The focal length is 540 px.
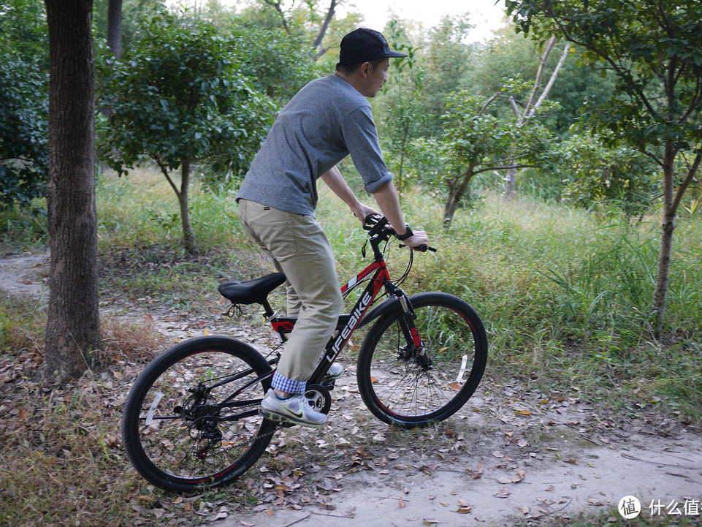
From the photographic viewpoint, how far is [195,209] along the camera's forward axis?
299 inches

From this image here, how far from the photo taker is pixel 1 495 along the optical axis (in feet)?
8.83

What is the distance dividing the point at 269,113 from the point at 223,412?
4947 mm

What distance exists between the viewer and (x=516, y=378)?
14.3 ft

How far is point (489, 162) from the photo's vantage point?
21.8ft

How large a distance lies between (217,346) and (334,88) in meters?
1.48

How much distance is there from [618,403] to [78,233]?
403 centimetres

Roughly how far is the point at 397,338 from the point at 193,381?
1424 millimetres

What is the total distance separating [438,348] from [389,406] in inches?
38.8

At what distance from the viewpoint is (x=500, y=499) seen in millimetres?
2945

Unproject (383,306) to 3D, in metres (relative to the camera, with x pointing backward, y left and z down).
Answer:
(-3.29, -0.20, 0.26)

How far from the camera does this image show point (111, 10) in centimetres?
1259

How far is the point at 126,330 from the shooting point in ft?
14.2

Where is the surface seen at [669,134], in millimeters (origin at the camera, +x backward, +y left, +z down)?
(-4015, -2376, -965)

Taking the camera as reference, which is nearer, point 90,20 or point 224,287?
point 224,287

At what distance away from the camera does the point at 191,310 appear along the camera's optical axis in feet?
17.8

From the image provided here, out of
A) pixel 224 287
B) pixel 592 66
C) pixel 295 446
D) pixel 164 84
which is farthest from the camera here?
pixel 164 84

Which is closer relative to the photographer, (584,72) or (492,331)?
(492,331)

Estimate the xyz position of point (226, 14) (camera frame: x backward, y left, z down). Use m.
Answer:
(-23.25, 5.42, -10.78)

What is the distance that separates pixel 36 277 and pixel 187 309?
79.6 inches

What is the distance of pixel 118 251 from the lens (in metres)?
6.86

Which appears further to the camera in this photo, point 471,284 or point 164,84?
point 164,84

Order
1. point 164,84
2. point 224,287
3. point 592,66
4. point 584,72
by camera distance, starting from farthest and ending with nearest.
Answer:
point 584,72 → point 164,84 → point 592,66 → point 224,287
